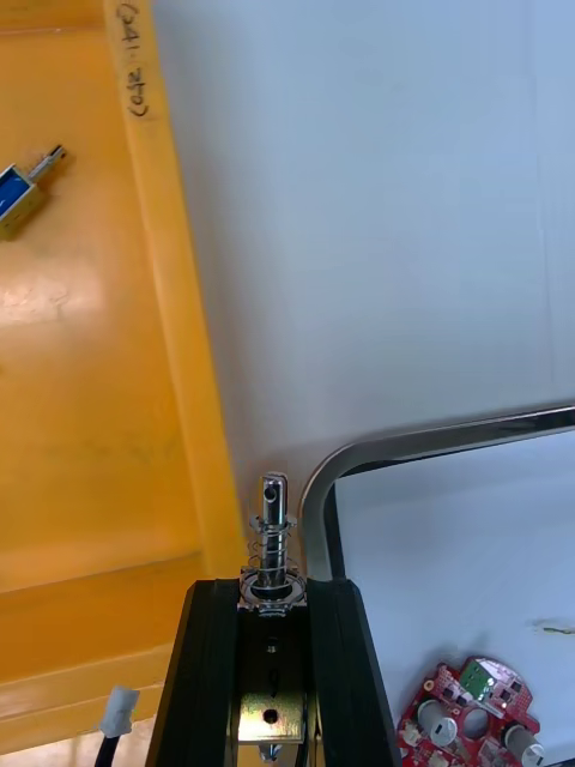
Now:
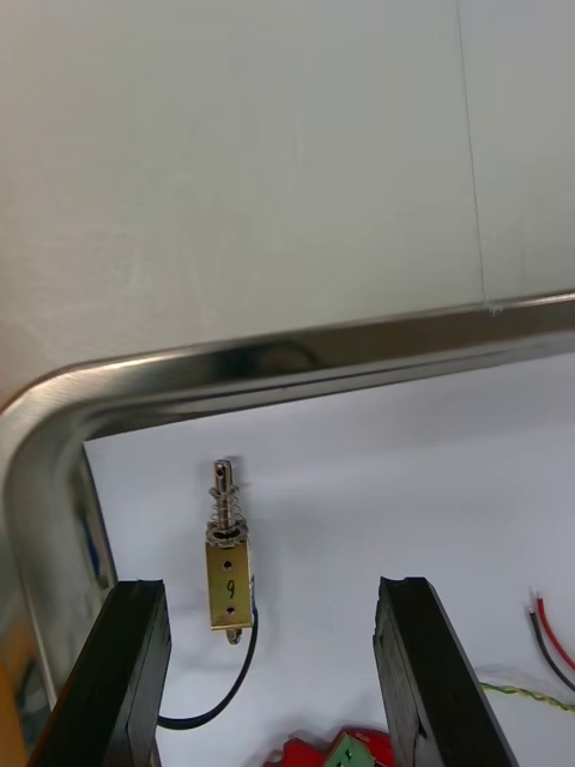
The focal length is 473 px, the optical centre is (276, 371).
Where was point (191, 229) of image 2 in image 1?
[391, 355]
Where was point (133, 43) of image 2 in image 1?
[364, 251]
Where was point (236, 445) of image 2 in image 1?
[412, 481]
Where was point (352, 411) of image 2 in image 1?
[478, 460]
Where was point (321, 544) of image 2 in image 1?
[457, 541]
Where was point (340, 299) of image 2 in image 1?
[472, 394]
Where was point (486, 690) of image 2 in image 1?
[552, 634]
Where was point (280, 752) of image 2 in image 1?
[428, 674]
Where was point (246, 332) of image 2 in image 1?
[419, 414]
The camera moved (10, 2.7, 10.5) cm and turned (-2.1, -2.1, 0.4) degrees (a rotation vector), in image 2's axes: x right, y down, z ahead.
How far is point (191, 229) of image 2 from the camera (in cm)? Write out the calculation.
In image 1: (391, 355)
Lens distortion: small
Without the rotation = (391, 355) rotated by (2.1, 2.1, -0.4) degrees = (410, 336)
Parallax in x = 410 − 191 = 219 px
Pixels from centre = 410 − 276 = 134 px
Depth = (focal length × move right − pixels from centre × move ahead) ÷ parallax = (473 × 10 − 134 × 10.5) ÷ 219 = (4730 − 1407) ÷ 219 = 3323 ÷ 219 = 15.2 cm
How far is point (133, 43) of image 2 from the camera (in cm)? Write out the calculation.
In image 1: (364, 251)
Lens distortion: small
Without the rotation = (364, 251) rotated by (2.1, 2.1, -0.4) degrees = (382, 231)
Parallax in x = 382 − 133 = 249 px
Pixels from centre = 382 − 276 = 106 px
Depth = (focal length × move right − pixels from centre × move ahead) ÷ parallax = (473 × 10 − 106 × 10.5) ÷ 249 = (4730 − 1113) ÷ 249 = 3617 ÷ 249 = 14.5 cm
